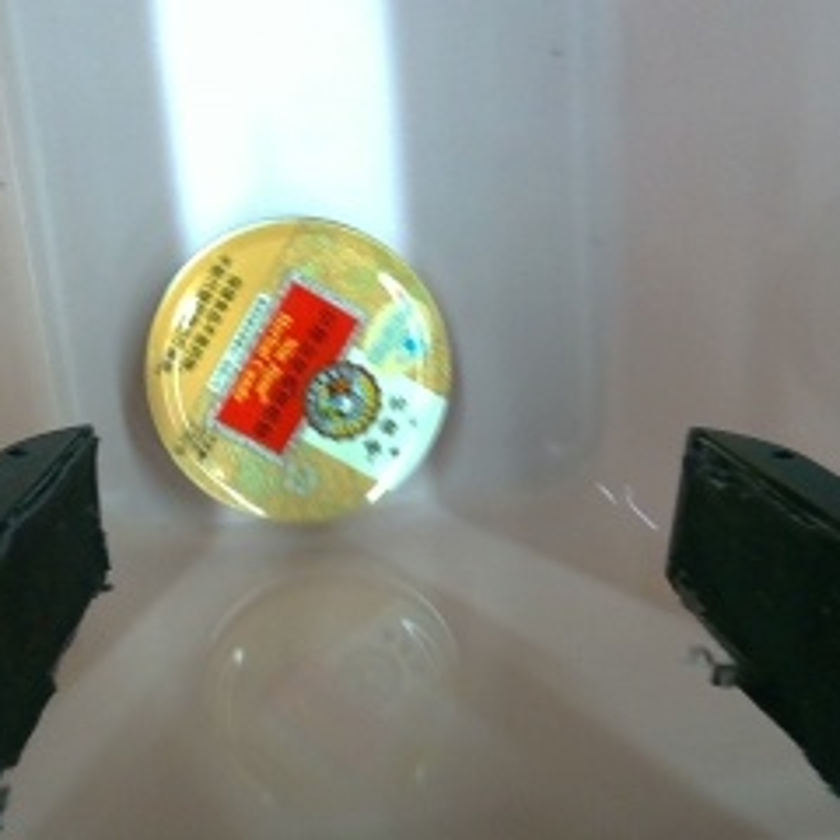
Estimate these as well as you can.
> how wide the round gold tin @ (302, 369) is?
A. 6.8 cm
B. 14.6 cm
A
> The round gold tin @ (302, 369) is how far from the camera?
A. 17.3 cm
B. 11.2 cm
A
